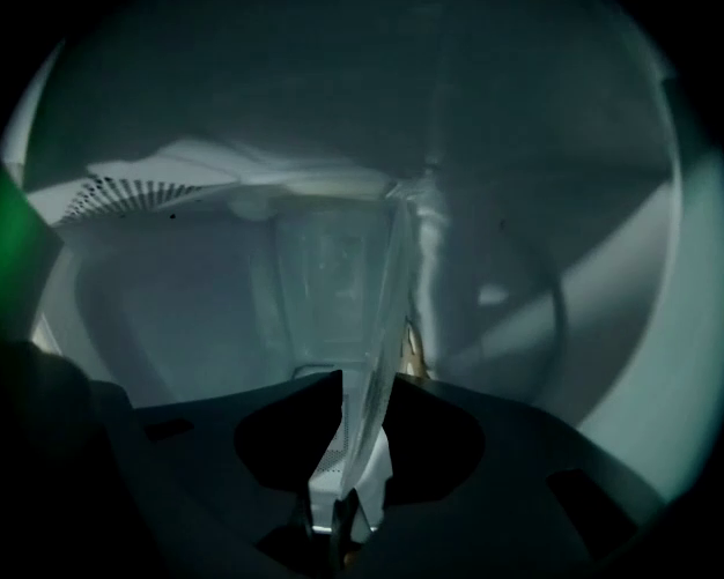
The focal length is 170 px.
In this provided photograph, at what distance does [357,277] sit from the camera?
27.9cm

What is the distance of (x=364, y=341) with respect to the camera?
0.322 metres

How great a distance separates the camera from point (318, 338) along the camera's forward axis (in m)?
0.313

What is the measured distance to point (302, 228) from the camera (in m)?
0.245

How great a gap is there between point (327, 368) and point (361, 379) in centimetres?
6.9

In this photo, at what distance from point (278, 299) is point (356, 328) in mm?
145

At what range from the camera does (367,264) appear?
0.271 metres

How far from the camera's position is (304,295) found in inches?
11.13

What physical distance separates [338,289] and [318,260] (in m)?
0.057

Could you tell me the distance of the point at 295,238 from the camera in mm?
249

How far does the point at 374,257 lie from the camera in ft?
0.876

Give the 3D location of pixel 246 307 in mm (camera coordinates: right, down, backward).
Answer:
(-136, 22, -183)

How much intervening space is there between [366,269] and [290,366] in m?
0.222

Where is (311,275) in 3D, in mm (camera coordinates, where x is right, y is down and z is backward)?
(-81, -22, -273)

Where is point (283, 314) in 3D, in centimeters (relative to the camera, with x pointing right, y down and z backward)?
(-13.1, 4.3, -27.6)

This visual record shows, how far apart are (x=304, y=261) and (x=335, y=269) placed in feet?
0.167

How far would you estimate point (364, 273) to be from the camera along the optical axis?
0.277 m
